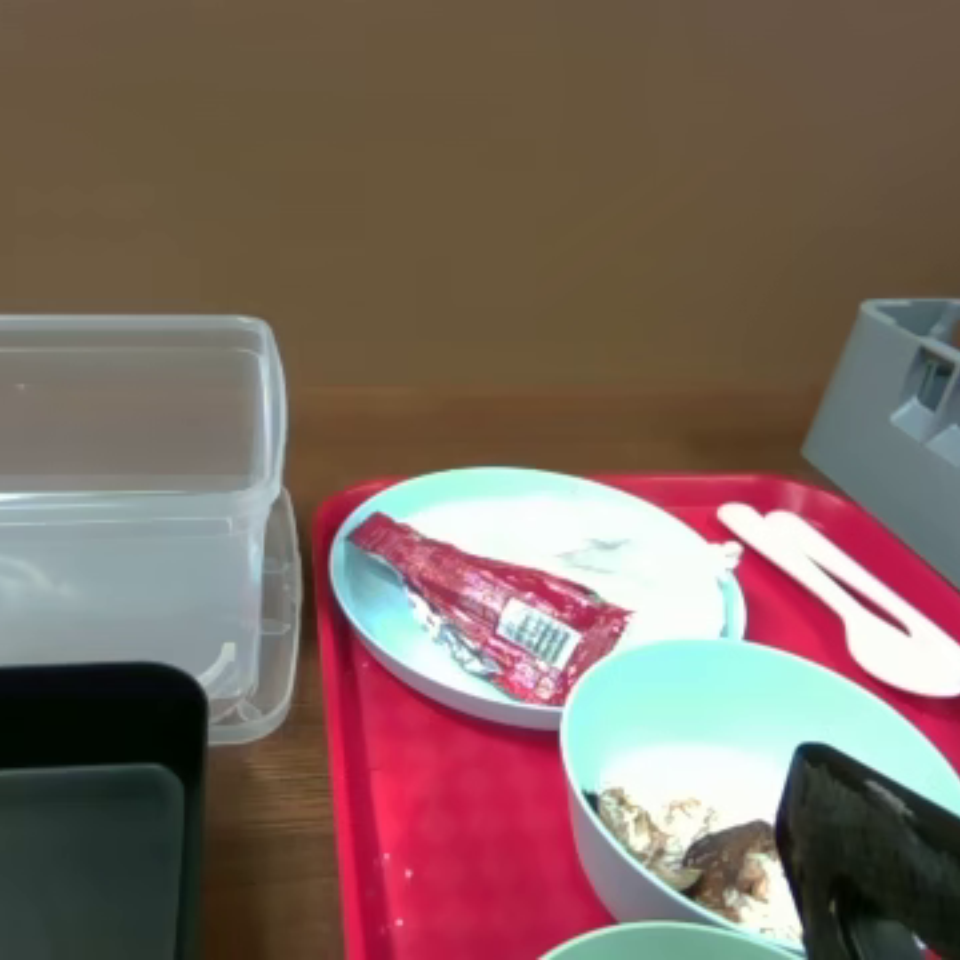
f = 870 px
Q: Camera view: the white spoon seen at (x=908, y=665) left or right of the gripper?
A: right
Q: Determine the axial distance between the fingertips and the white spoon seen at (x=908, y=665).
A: 0.221 meters
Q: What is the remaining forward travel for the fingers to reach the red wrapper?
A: 0.217 meters
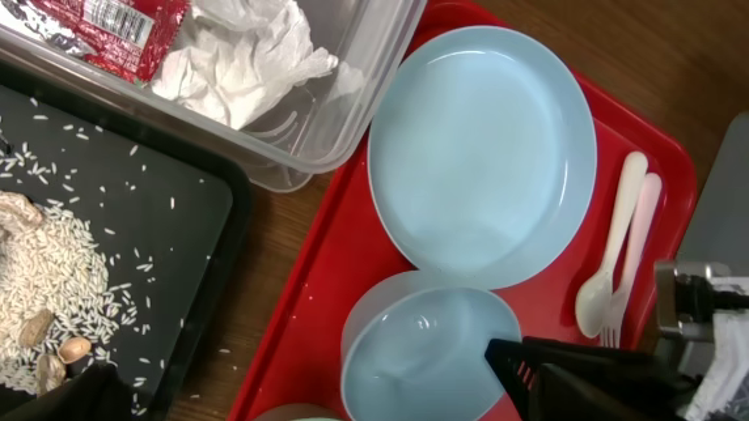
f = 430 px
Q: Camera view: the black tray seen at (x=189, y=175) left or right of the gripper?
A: left
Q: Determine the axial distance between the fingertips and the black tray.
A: 0.187 meters
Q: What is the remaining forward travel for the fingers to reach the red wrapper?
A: 0.178 meters
